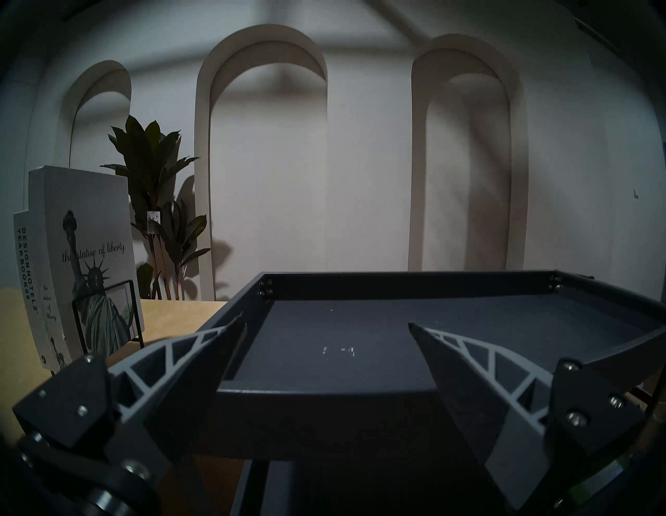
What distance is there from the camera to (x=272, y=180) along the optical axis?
1636mm

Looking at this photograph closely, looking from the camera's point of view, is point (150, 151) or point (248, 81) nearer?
point (150, 151)

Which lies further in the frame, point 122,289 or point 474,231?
point 474,231

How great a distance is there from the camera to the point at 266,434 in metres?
0.15

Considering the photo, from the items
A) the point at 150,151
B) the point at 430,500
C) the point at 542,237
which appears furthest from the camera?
the point at 542,237

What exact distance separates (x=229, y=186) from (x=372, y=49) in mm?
1230

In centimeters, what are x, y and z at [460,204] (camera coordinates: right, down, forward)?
(88.5, -36.8, 165.7)

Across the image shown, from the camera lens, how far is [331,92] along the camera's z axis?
138.1 centimetres

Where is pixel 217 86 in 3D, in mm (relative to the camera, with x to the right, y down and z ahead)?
(-750, -1157, 1541)

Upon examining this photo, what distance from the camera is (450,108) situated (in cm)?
156.8

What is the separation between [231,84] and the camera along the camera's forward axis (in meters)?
1.54

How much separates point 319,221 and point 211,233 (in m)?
0.74

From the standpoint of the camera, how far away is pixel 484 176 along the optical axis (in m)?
1.63

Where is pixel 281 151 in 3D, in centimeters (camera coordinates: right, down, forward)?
(-31.0, -69.6, 160.8)

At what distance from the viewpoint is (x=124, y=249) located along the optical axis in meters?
0.38

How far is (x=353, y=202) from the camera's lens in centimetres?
147.1

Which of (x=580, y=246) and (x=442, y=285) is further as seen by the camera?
(x=580, y=246)

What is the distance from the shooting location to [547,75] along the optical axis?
4.409 ft

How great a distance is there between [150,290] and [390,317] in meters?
1.44

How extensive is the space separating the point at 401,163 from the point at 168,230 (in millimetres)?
1412

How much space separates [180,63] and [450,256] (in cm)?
216.9

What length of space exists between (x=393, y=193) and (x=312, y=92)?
849 millimetres

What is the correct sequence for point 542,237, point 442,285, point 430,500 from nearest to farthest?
point 430,500
point 442,285
point 542,237
